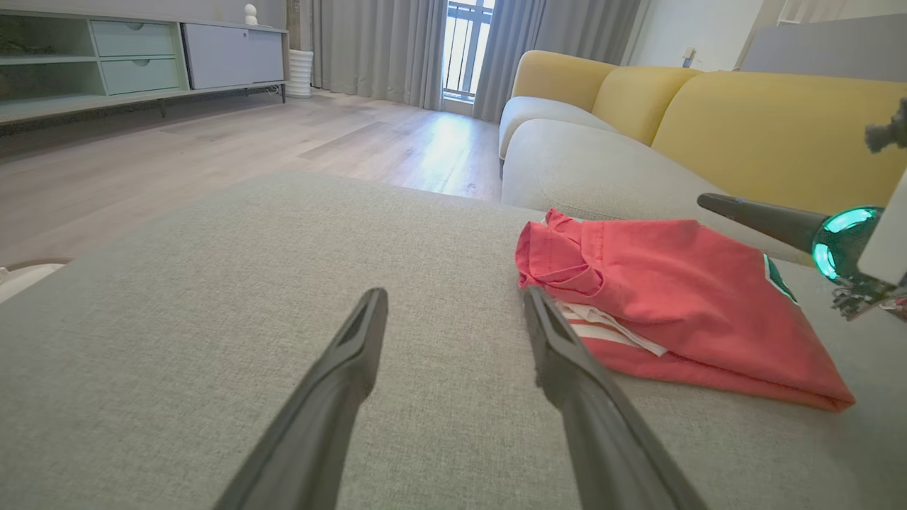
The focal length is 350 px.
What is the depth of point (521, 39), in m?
3.124
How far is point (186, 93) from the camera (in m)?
1.758
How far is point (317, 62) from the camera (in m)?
3.400
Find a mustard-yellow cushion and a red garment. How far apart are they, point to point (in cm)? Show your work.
Mustard-yellow cushion: pixel (638, 91), depth ~ 174.6 cm
Red garment: pixel (662, 273), depth ~ 25.3 cm
Offset across the image ~ 121.7 cm
Depth offset = 174.6 - 25.3 = 149.3 cm
Total distance = sqrt(offset across the image**2 + depth offset**2) = sqrt(121.7**2 + 149.3**2) = 192.6 cm
